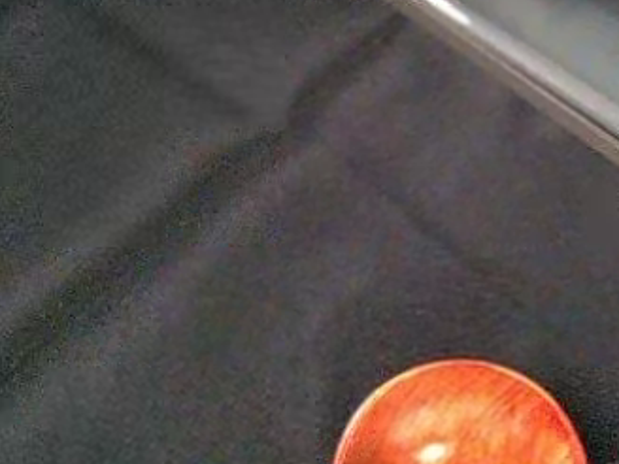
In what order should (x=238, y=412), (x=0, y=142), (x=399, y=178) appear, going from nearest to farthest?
(x=238, y=412) < (x=399, y=178) < (x=0, y=142)

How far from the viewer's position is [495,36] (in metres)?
0.24

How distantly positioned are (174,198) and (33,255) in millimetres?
47

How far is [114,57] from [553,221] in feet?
0.55

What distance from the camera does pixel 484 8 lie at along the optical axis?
25.1 cm

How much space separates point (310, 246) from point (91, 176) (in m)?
0.08

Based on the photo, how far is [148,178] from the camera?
0.26 meters

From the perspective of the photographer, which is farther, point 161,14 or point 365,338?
point 161,14

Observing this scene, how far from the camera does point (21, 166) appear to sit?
264 millimetres

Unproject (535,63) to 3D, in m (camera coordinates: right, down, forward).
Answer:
(0.075, -0.056, 0.238)

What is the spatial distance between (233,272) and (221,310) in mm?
13

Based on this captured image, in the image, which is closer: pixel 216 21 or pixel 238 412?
pixel 238 412

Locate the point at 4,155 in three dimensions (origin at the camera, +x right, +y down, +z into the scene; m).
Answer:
(-0.103, -0.026, 0.267)

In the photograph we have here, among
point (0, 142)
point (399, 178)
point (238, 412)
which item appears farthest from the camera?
point (0, 142)

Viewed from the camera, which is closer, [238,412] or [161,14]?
[238,412]

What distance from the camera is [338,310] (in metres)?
0.23

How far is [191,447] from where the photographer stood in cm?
21.3

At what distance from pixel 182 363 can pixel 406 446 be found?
7.3 cm

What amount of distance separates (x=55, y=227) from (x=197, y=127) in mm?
56

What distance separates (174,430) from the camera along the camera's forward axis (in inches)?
8.50

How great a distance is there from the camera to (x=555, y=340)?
211 mm

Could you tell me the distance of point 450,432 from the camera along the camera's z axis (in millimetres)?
188

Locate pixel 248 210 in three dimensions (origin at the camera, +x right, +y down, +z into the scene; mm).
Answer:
(-19, -7, 245)
